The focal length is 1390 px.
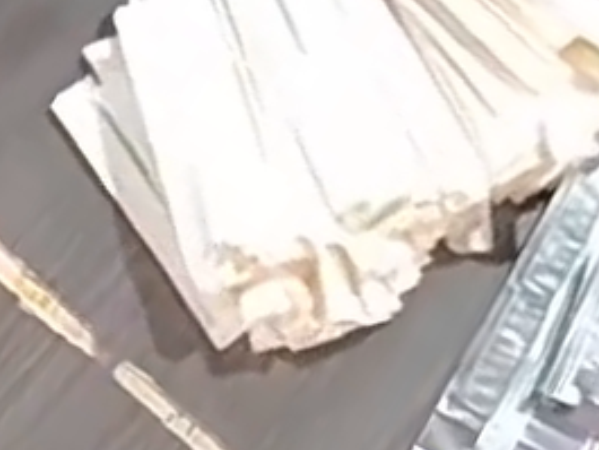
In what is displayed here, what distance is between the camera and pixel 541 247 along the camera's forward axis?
428 mm

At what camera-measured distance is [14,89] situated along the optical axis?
0.428m

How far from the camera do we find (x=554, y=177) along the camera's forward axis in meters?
0.432

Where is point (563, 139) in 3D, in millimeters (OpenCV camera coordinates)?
(77, -25, 417)

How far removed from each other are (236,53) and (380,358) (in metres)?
0.101

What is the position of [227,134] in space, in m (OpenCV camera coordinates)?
(-0.021, -0.027, 0.410)

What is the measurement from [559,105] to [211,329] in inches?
4.77

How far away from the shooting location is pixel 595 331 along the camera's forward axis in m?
0.418

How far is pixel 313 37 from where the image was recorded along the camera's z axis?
1.376ft

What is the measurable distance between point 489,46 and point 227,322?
11.2cm

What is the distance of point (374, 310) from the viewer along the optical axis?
409mm

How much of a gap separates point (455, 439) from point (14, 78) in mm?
173

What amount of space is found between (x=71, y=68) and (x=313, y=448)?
13.9 centimetres

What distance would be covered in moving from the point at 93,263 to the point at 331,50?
0.312ft

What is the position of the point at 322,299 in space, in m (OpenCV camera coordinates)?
(0.006, 0.021, 0.402)

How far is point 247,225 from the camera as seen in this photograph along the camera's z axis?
0.396m

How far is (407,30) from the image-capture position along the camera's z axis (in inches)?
16.46

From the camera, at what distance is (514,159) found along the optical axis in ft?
1.344
